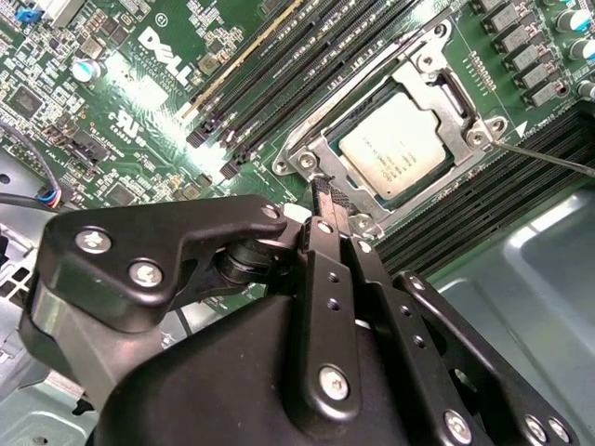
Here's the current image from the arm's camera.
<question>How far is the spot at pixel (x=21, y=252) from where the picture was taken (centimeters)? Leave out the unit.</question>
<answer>21.2</answer>
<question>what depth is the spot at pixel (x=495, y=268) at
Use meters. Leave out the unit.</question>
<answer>0.205</answer>
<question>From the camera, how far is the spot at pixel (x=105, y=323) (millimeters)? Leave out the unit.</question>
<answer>70</answer>
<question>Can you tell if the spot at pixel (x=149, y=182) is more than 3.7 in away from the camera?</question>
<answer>yep</answer>
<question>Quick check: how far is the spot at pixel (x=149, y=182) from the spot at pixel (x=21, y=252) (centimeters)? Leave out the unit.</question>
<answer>9.5</answer>
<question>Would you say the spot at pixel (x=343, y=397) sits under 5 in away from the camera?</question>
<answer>yep</answer>
